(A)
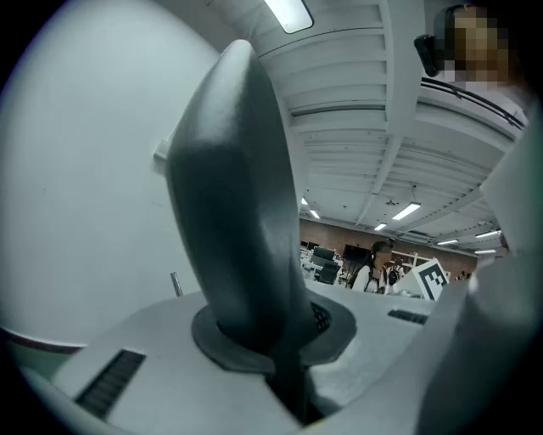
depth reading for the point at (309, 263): 3.8 metres.
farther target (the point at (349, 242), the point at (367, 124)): The point at (349, 242).
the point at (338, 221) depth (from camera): 5.6 metres.
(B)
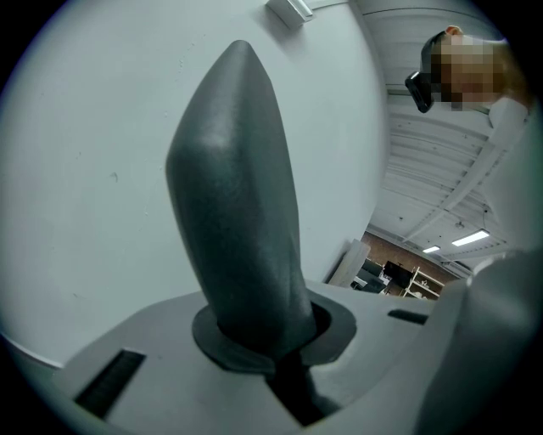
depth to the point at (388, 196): 2.6 metres.
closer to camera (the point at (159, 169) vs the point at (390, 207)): The point at (159, 169).
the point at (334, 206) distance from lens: 0.5 metres.
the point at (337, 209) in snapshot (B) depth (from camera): 0.5 metres.
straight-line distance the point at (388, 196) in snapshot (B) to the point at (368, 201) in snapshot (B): 2.6 metres.
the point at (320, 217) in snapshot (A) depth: 5.7 metres.
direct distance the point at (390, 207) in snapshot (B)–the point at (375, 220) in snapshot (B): 1.6 metres.
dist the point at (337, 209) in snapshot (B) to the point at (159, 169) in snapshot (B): 0.6 metres.
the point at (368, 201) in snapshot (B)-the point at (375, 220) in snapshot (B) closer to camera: The point at (368, 201) in snapshot (B).
